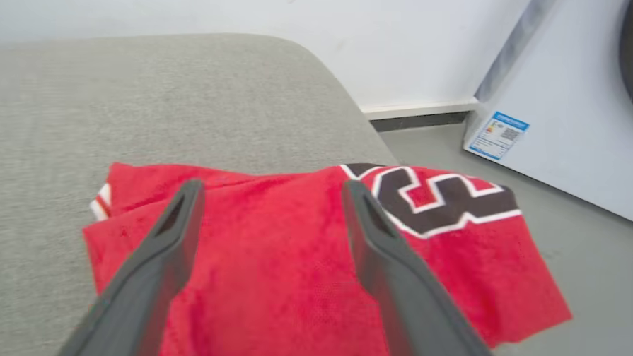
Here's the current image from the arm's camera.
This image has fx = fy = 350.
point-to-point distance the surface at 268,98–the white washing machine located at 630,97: 745 mm
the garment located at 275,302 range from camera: 155 mm
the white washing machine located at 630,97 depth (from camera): 698 mm
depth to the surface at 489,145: 885 mm
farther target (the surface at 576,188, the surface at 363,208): the surface at 576,188
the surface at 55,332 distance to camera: 139 mm
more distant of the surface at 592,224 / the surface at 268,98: the surface at 592,224
